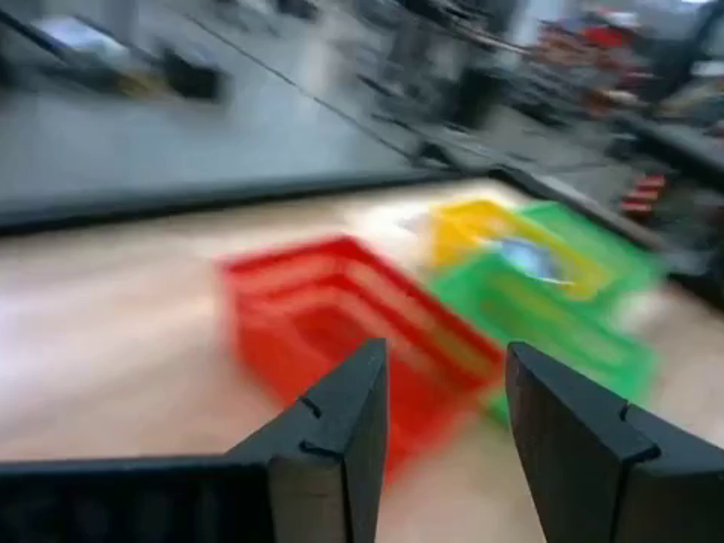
Question: How far is the spot at pixel (x=323, y=450) away from the red bin at (x=337, y=323) in meters? Just the number.
Answer: 0.316

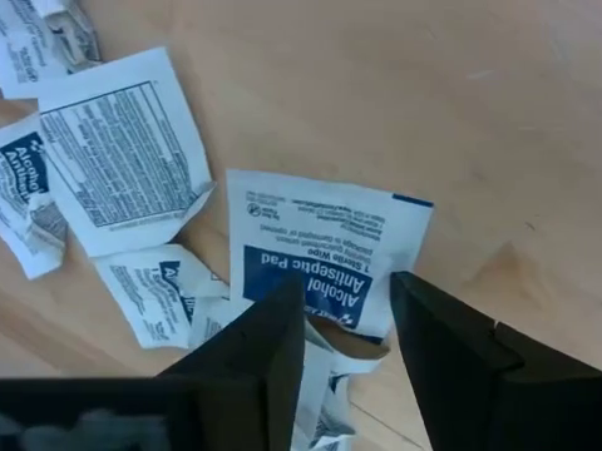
Question: How far is the spot at pixel (x=277, y=242) away from the alcohol wipe packet at (x=330, y=256) in meters? Just the number.
Answer: 0.014

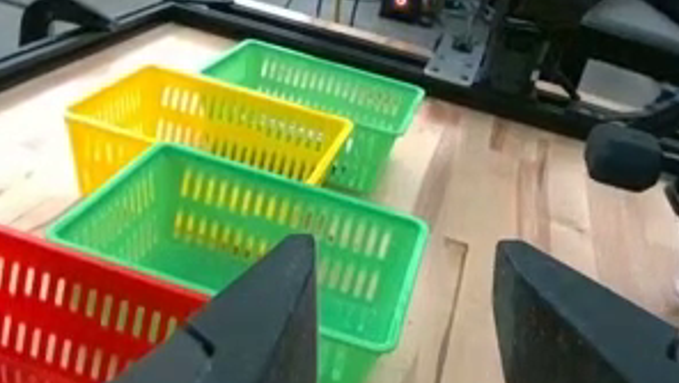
Question: How far is the spot at pixel (x=517, y=26) away from the spot at pixel (x=170, y=42) in meters? Just the number.
Answer: 0.351

